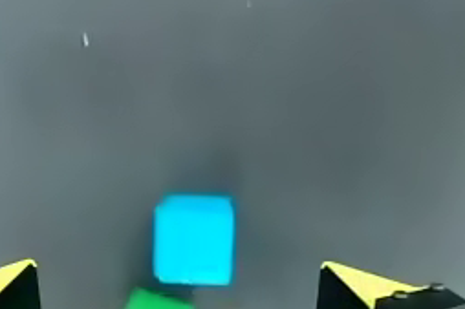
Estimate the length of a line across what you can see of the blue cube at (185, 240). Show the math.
Real size: about 3.2 cm
Edges: (152, 240), (235, 240)
Size in the image = 235 - 152 = 83 px
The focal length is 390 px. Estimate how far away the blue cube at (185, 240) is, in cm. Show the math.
Depth = focal length * real size / size in the image = 390 * 3.2 / 83 = 15.0 cm
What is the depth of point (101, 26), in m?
0.17
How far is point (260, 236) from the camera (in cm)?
17.0
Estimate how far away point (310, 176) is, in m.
0.17
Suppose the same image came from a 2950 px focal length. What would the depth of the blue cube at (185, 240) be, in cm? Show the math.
Depth = focal length * real size / size in the image = 2950 * 3.2 / 83 = 113.7 cm
